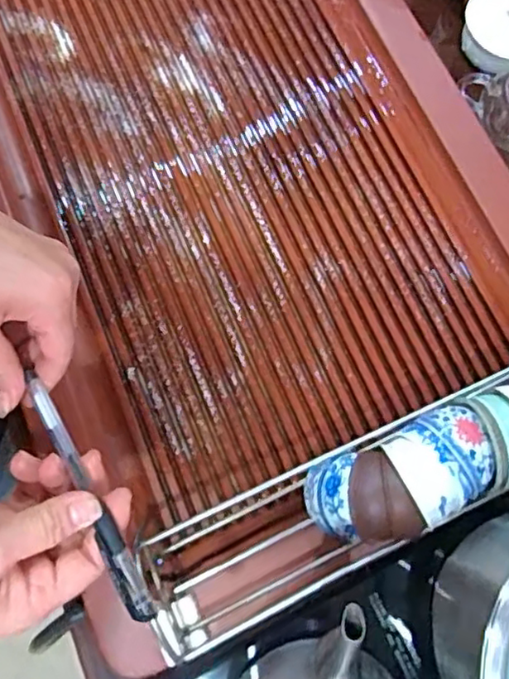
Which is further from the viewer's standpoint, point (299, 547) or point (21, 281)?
point (299, 547)

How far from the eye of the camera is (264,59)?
0.56 meters

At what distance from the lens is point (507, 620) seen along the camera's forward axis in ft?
1.26

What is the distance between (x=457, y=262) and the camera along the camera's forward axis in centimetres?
52.8

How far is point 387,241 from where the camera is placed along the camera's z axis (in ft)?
1.75

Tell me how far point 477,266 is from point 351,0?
30.0 centimetres

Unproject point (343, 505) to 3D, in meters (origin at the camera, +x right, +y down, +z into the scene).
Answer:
(0.061, 0.110, 0.431)

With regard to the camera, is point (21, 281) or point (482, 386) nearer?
point (21, 281)

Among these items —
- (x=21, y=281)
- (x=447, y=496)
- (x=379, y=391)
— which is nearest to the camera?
(x=21, y=281)

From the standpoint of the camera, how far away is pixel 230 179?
53.9cm

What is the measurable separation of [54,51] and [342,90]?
28.6cm

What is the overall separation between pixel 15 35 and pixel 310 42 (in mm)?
294

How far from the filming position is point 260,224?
532 millimetres

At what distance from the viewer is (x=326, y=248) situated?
53.0 cm

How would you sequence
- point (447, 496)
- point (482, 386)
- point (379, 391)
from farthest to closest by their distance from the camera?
point (379, 391), point (482, 386), point (447, 496)

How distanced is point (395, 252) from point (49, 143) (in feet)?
1.10

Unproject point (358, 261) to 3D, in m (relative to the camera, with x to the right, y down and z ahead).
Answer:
(0.093, -0.071, 0.529)

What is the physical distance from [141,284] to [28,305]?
8.35 inches

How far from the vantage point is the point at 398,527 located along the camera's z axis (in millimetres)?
426

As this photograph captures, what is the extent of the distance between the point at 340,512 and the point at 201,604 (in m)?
0.13

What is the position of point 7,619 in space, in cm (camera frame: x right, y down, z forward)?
(-11.6, 12.9, 30.9)

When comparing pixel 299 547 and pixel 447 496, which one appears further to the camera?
pixel 299 547

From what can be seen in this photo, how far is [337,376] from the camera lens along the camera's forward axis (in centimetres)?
51.5
